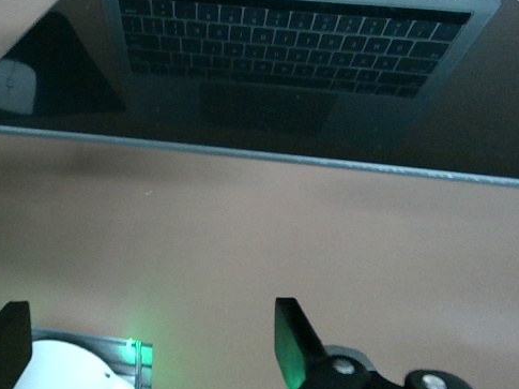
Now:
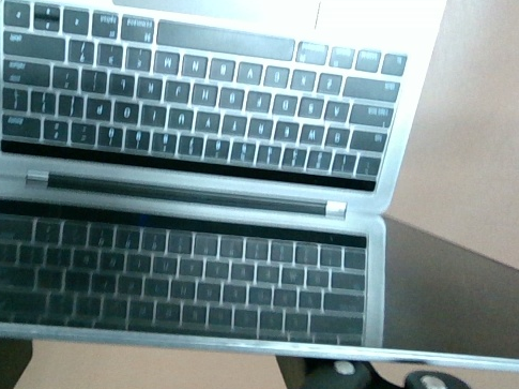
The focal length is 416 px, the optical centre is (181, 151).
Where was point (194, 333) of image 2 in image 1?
moved
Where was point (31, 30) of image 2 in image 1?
out of view
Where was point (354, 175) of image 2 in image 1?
out of view
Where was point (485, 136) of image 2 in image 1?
out of view
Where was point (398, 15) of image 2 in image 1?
out of view
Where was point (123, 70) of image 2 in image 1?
out of view
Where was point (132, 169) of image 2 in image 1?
out of view
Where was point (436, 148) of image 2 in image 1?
out of view
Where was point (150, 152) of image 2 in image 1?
out of view
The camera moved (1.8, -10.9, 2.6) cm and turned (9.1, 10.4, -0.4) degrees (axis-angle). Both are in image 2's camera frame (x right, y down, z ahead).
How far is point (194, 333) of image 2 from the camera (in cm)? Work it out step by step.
In image 1: it moved, so can't triangulate
Depth: about 11.9 cm
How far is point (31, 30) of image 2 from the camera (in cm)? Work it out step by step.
In image 1: out of view, so can't triangulate
Depth: about 26.8 cm
